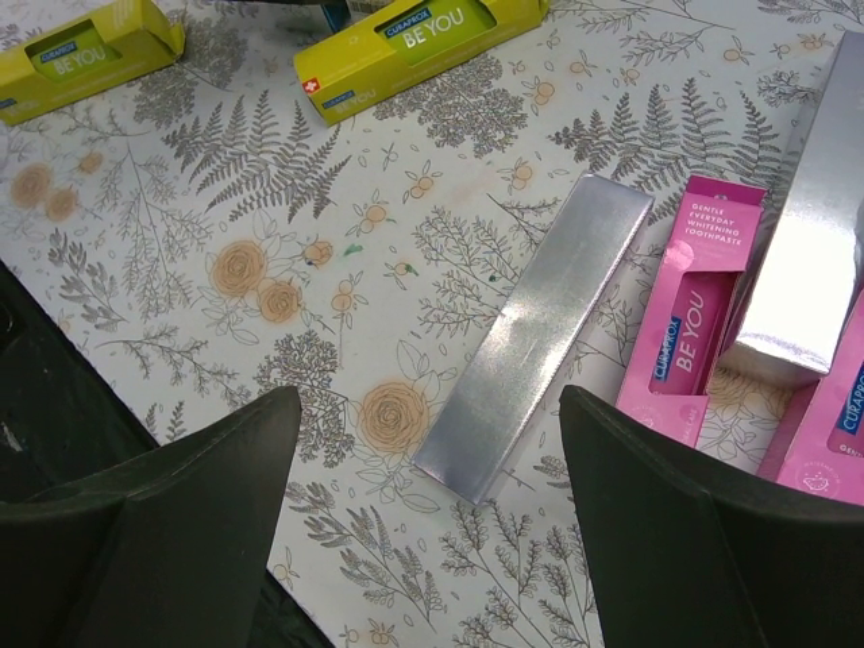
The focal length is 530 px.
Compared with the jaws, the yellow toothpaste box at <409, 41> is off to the left.
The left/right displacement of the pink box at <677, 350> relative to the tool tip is 11 cm to the right.
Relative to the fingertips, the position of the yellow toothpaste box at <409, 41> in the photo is higher.
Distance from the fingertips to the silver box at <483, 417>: 10 cm.
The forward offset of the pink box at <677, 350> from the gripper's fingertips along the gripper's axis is 7 cm.
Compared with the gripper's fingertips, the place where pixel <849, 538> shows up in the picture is lower.
